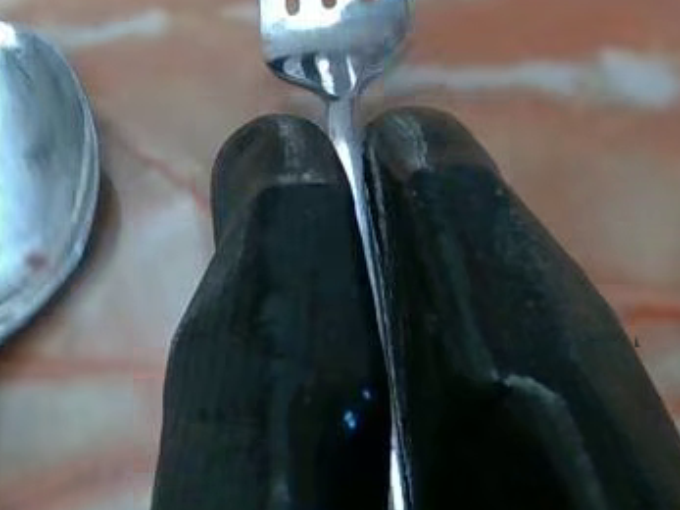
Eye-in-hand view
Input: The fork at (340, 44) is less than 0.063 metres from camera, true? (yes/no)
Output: No
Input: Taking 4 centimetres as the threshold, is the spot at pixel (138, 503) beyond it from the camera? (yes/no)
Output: Yes
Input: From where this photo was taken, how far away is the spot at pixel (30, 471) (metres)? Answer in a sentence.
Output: Looking through the camera, the spot at pixel (30, 471) is about 0.110 metres away.
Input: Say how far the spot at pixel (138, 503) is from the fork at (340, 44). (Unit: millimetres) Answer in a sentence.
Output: A string stretched from the spot at pixel (138, 503) to the fork at (340, 44) would measure 75 millimetres.
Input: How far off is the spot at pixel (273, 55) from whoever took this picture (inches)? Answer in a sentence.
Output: The range from the camera to the spot at pixel (273, 55) is 5.1 inches.
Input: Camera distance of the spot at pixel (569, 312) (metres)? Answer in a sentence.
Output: From the lens, the spot at pixel (569, 312) is about 0.067 metres away.
